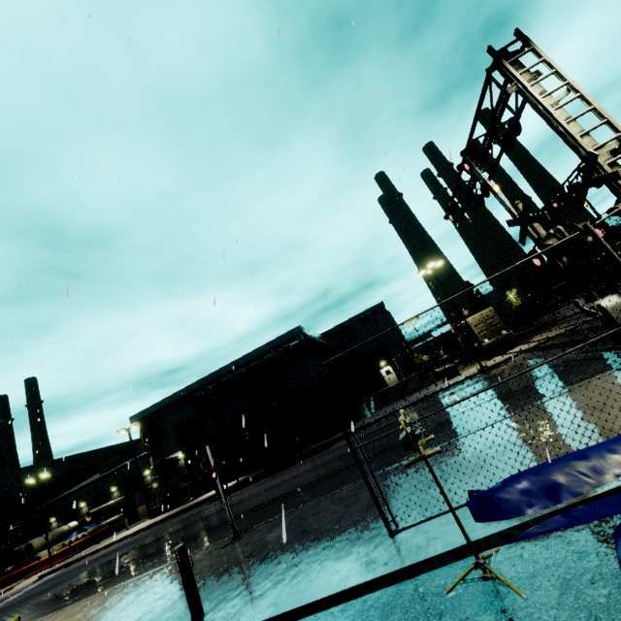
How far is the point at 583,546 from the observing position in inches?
129

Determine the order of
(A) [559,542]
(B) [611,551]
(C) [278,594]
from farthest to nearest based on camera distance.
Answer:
(C) [278,594] → (A) [559,542] → (B) [611,551]

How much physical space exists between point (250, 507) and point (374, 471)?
7454mm

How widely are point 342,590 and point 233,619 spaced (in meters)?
2.03

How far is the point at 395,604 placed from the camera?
3.75 metres

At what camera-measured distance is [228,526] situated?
1306 cm

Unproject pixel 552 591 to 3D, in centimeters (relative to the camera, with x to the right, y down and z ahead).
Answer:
(229, 266, 294)

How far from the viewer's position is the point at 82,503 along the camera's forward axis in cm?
4591

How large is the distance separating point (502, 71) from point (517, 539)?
1126 centimetres

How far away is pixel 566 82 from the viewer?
310 inches

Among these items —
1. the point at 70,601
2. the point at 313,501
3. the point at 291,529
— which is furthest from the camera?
the point at 70,601

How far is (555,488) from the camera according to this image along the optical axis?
4.03 meters

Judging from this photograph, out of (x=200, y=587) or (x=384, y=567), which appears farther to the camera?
(x=200, y=587)

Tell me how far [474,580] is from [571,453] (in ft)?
7.46

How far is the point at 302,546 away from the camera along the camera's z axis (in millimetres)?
6426

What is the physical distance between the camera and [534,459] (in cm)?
535

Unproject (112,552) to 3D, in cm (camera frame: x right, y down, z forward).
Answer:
(-1489, 1816, 2330)

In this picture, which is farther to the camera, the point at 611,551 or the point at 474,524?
the point at 474,524

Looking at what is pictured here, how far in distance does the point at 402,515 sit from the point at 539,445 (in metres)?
2.86

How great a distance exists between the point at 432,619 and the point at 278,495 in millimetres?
12675

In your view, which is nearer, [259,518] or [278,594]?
[278,594]

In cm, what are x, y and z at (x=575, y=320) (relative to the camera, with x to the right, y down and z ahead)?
(2114, 81, 2473)

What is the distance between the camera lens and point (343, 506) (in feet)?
25.3
